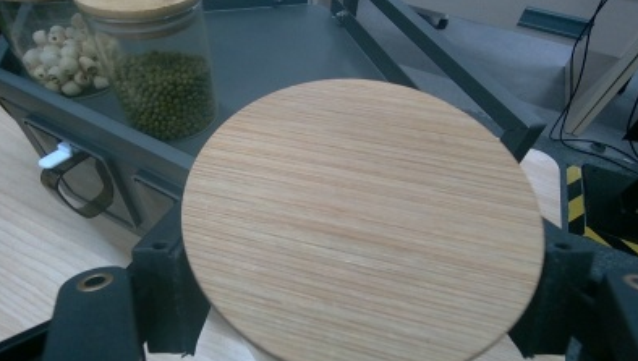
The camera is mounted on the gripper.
Operator: How far is the grey tray at pixel column 293, row 54 located from the surface at column 182, row 115? [centimetres] Answer in JSON.
Robot: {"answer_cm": 13.5}
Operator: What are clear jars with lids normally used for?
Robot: They are normally used for storing dry foods and keeping them fresh.
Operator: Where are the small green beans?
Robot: The small green beans are inside a clear glass jar.
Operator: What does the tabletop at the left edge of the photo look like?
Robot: Pale, with a wood grain
Operator: how far away is the point at pixel column 159, row 63 from the round wooden lid at pixel column 361, row 222
[centimetres] Answer in JSON.
Robot: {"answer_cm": 17.1}
Operator: Tell me the distance between the camera and the point at pixel column 159, row 63. [centimetres] Answer in JSON.
Robot: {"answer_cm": 19.1}
